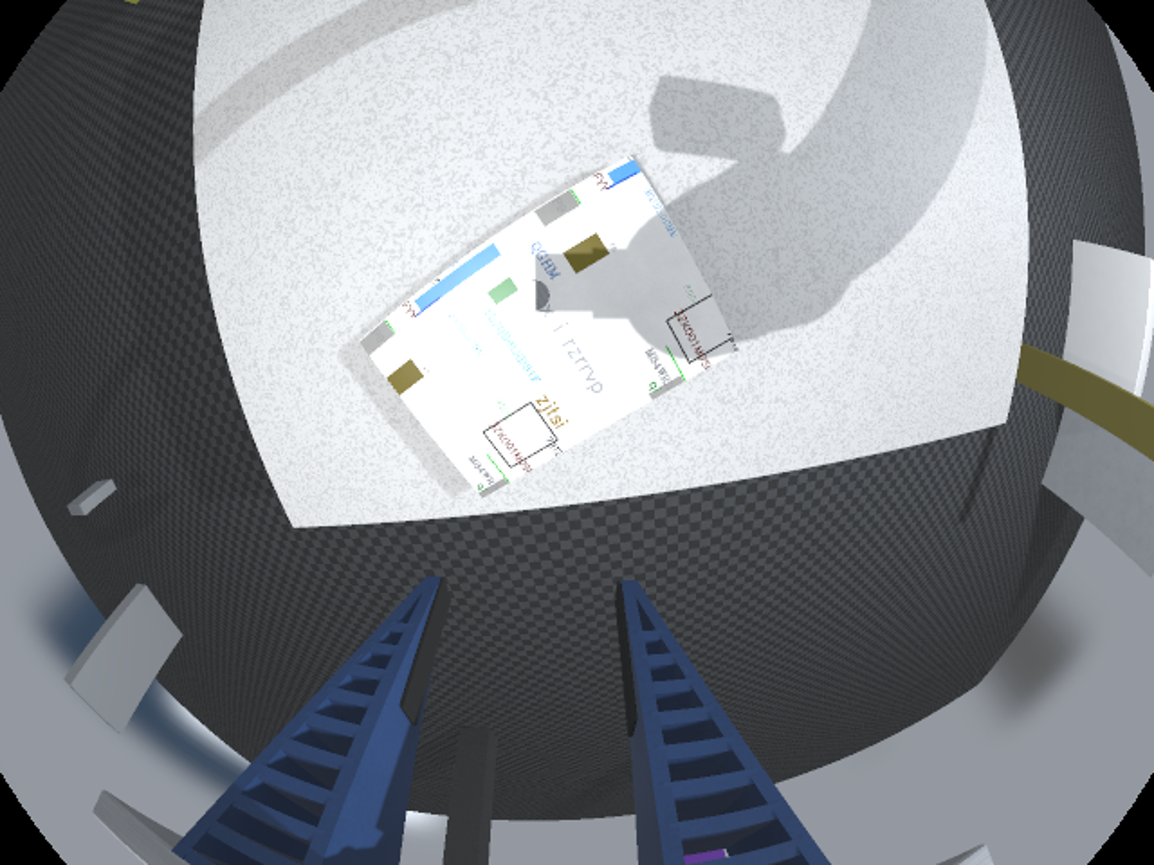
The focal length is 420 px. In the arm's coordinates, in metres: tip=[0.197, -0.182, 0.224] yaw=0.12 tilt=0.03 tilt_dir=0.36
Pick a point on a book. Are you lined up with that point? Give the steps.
Book: at (558, 354)
Where the gripper would land: (551, 350)
Gap right in the image ≈ 0.005 m
Gap up in the image ≈ -0.003 m
Image right, in the arm's axes = (cos(yaw), sin(yaw)) = (cos(0.12), sin(0.12)) = (0.993, 0.120)
Image up, in the arm's axes = (-sin(yaw), cos(yaw)) = (-0.120, 0.993)
Move = gap right · image right + gap up · image up = 0.005 · (0.993, 0.120) + (-0.003) · (-0.120, 0.993) = (0.005, -0.002) m
Target = tip + move = (0.197, -0.182) + (0.005, -0.002) = (0.202, -0.184) m
Distance to move = √(0.005² + (-0.002)²) = 0.005 m
Lined up (within 0.02 m)? 0.005 < 0.02, so yes
